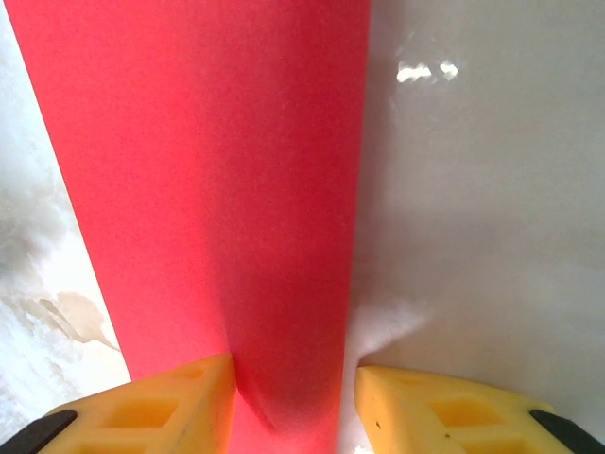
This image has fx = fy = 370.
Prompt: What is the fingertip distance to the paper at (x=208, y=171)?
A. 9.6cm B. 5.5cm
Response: B.

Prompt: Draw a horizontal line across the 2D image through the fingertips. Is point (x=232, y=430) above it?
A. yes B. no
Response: B.

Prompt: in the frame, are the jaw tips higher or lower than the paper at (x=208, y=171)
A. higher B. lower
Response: B.

